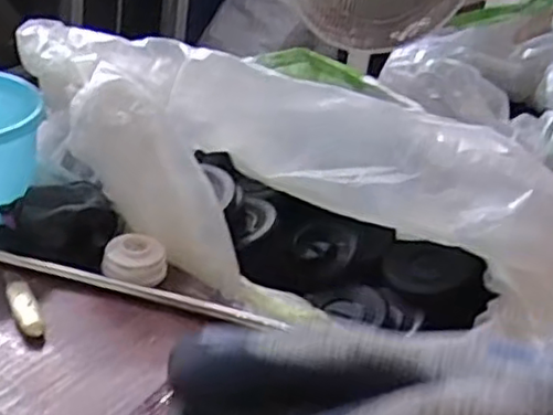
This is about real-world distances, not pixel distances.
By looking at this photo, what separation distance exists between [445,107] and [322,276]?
85.1 cm

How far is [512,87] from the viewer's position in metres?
2.103

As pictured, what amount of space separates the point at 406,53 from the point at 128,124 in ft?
3.910

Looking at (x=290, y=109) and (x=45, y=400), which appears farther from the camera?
(x=290, y=109)

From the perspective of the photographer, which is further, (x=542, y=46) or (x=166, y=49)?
(x=542, y=46)

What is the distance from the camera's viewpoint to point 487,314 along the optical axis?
88.2 cm

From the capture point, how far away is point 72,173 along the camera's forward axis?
83.9 centimetres

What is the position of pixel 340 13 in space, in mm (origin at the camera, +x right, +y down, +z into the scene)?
(122, -377, 1403)

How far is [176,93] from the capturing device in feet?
2.979

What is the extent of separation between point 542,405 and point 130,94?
0.607 meters

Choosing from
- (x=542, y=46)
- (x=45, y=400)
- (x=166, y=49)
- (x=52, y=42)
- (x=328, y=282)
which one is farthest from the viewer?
(x=542, y=46)

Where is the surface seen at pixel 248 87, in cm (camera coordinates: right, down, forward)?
(-3.5, -15.0, 88.6)

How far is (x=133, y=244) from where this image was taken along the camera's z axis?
0.756 meters

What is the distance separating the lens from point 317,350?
0.223 metres

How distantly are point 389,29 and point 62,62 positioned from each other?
87.5 cm

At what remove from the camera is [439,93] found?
176.0 cm

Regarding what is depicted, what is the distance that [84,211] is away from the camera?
0.745 metres

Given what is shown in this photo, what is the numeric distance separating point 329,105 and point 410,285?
29.6 centimetres

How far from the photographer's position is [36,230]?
743 mm

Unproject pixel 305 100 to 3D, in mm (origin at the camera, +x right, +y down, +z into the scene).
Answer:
(34, -131, 884)

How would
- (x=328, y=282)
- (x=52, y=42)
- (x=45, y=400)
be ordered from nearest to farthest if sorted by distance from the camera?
1. (x=45, y=400)
2. (x=52, y=42)
3. (x=328, y=282)

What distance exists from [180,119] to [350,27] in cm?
61.6

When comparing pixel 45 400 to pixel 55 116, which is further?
pixel 55 116
